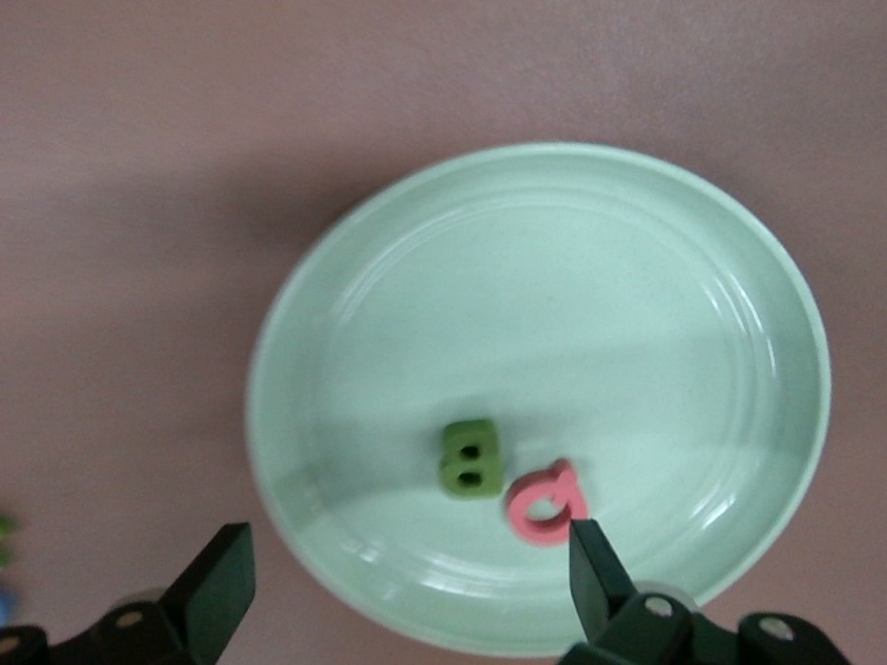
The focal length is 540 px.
Point to a mint green plate.
=> 416,207
